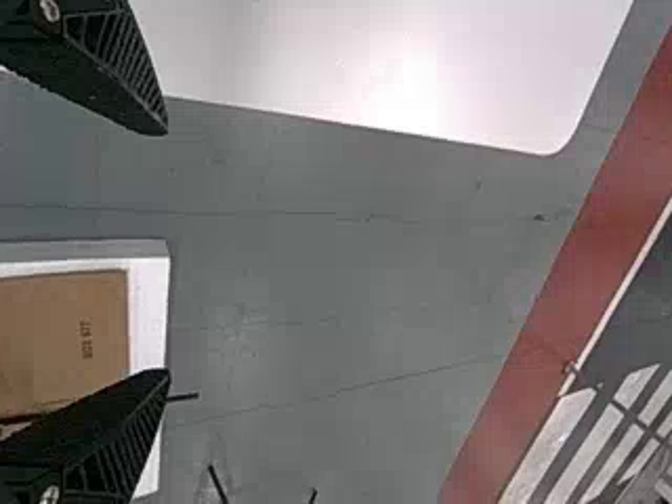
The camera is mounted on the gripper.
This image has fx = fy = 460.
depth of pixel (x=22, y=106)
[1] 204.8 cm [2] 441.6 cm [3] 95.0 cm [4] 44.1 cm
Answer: 3
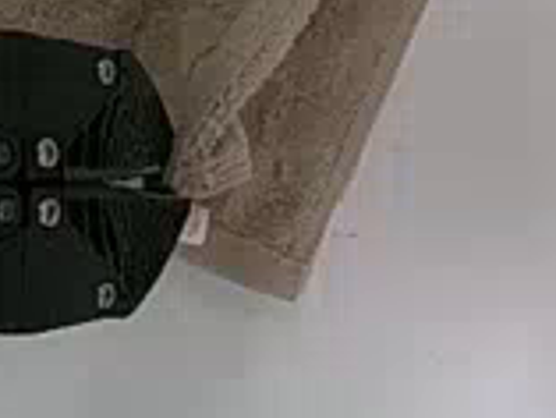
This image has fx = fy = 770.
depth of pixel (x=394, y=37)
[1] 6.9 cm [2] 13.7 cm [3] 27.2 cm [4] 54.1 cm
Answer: 3
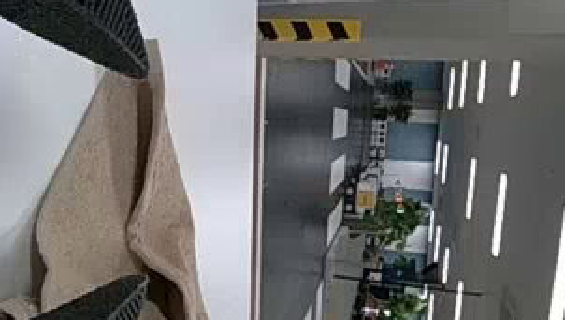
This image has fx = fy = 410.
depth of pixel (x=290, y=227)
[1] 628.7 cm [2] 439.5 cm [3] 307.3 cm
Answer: 2
